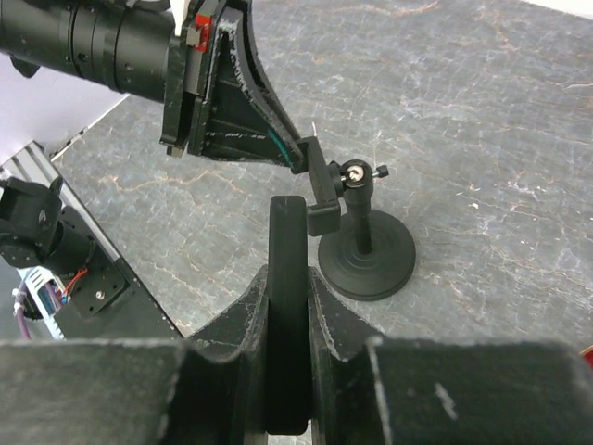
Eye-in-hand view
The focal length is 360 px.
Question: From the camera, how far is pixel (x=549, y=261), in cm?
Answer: 38

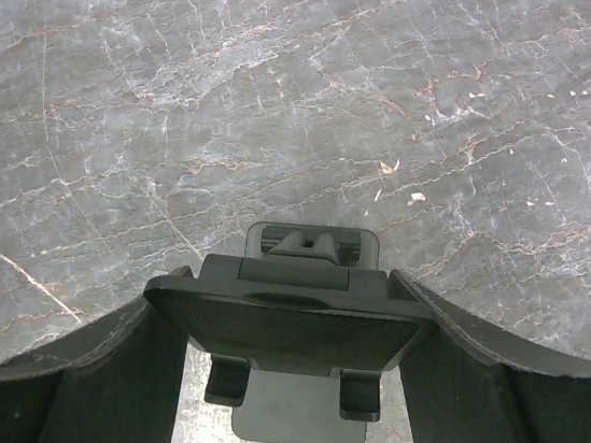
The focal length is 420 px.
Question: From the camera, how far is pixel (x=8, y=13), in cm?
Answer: 30

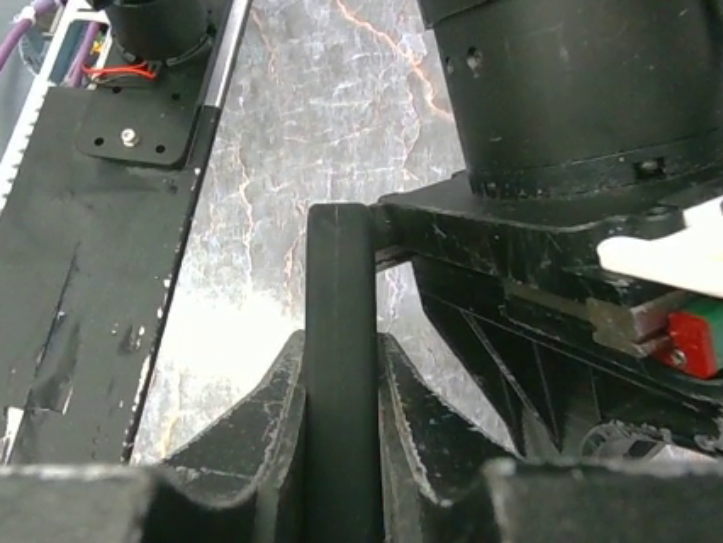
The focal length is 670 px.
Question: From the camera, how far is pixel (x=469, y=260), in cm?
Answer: 12

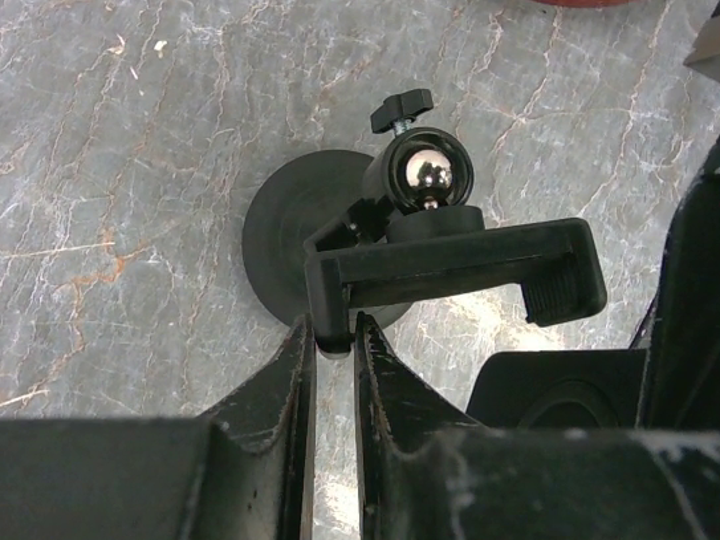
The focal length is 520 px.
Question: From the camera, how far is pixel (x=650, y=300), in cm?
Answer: 34

